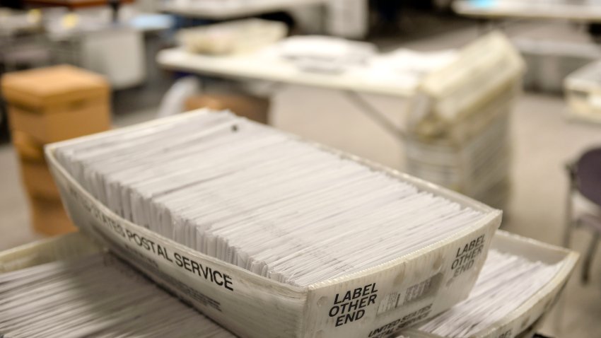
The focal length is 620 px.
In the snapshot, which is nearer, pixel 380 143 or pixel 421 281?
pixel 421 281

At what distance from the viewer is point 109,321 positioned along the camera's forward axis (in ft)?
2.89

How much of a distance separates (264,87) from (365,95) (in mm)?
996

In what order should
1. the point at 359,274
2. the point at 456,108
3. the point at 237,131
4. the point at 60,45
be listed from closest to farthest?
the point at 359,274 < the point at 237,131 < the point at 456,108 < the point at 60,45

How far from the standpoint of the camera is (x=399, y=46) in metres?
7.70

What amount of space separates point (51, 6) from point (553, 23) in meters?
6.68

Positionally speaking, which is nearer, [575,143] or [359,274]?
[359,274]

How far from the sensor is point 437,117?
255 cm

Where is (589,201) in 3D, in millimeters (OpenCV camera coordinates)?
(869, 97, 1864)

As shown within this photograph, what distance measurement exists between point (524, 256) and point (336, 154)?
375 mm

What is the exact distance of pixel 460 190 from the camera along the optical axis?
2715mm

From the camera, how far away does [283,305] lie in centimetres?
70

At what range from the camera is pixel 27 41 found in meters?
5.12

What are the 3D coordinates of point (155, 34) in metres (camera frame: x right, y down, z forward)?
(-1.85, -1.72, 7.94)

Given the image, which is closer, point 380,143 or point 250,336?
point 250,336

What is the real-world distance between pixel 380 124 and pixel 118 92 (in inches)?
98.9

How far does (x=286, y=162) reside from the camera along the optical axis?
1.04 m

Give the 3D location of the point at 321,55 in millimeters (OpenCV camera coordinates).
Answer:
(108, -587, 3207)

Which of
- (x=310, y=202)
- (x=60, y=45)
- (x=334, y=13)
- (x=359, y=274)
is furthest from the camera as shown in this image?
(x=334, y=13)

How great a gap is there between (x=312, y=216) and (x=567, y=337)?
181 centimetres

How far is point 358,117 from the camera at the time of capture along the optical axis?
5.14 metres

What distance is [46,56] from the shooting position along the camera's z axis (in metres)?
4.89

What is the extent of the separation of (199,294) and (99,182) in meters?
0.28
